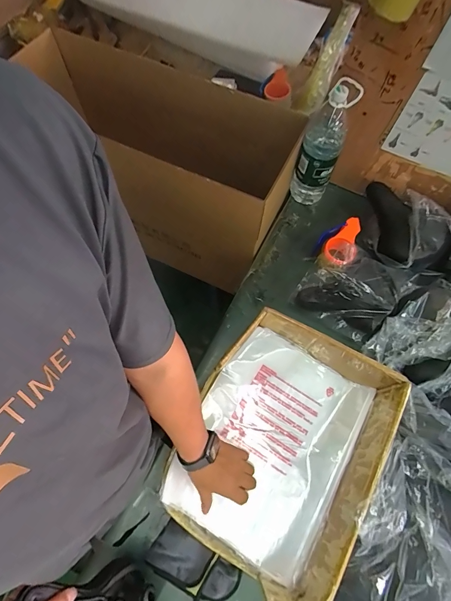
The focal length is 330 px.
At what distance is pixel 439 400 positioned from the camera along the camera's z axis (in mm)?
661

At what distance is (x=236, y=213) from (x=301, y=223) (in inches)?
9.91

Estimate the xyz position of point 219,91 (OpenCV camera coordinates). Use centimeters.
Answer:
(-1.6, -56.4, 89.5)

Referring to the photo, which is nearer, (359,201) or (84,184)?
(84,184)

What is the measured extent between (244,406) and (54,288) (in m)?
0.58

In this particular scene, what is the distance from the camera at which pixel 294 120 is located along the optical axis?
0.81 metres

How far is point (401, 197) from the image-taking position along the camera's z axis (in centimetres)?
85.6

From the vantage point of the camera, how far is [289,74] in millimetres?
965

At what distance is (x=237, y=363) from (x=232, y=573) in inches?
15.63

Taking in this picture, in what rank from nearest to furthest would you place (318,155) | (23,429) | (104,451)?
(23,429) → (104,451) → (318,155)

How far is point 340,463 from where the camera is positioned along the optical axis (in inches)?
25.66

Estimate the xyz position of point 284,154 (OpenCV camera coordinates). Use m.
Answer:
(0.155, -0.386, 0.880)

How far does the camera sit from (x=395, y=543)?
1.678 feet

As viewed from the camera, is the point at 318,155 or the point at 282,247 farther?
the point at 282,247

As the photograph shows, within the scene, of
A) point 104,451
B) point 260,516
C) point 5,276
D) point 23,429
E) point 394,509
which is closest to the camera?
point 5,276

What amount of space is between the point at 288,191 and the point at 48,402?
92.8 cm

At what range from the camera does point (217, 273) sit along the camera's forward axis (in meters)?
1.07

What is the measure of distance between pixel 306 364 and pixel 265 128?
62.4 centimetres

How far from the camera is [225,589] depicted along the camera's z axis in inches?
24.75

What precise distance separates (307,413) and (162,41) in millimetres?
1205

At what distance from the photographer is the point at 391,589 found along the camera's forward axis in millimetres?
497

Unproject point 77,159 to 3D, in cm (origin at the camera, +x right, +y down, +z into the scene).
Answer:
(-9.7, -9.2, 21.7)
